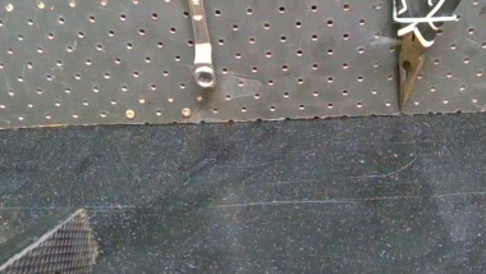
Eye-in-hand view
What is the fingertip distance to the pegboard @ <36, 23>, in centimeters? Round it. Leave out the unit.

33

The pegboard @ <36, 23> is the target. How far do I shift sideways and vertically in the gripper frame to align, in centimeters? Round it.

22 left; 4 down

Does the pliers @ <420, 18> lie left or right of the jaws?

right

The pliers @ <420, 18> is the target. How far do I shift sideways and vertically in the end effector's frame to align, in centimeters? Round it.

9 right; 2 down

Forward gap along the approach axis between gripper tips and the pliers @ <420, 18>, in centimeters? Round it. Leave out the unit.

23

